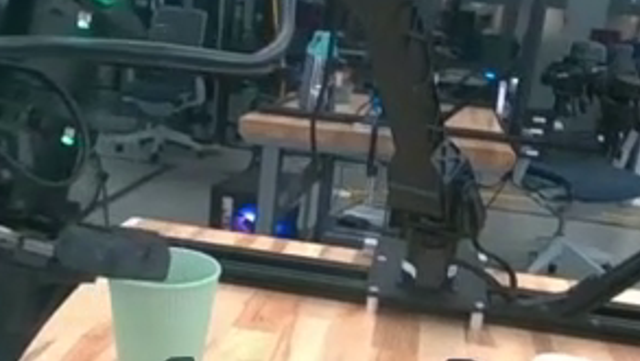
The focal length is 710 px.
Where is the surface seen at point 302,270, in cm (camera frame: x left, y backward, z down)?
(2.1, -79.7, 10.2)

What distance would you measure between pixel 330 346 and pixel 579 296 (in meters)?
0.272

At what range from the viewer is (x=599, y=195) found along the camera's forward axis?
9.241 ft

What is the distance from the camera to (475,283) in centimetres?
75.0

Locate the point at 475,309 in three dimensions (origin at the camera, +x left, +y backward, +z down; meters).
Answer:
(-0.155, -0.712, 0.130)

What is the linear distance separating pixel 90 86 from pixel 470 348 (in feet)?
1.468

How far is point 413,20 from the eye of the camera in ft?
1.960

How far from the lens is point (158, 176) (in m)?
4.329

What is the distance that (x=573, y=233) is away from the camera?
3.598 m

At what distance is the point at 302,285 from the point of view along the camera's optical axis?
2.497ft

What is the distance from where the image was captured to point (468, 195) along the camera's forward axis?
72.0 centimetres

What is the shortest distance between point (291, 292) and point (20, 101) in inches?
18.22

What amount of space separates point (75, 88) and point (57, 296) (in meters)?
0.111

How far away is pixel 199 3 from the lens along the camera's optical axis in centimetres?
444.5

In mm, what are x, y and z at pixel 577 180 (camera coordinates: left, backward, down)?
(-981, -2797, 7)

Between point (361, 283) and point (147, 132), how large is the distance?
4.208m

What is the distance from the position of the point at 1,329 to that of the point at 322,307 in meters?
0.416

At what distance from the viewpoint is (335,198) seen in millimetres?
2999
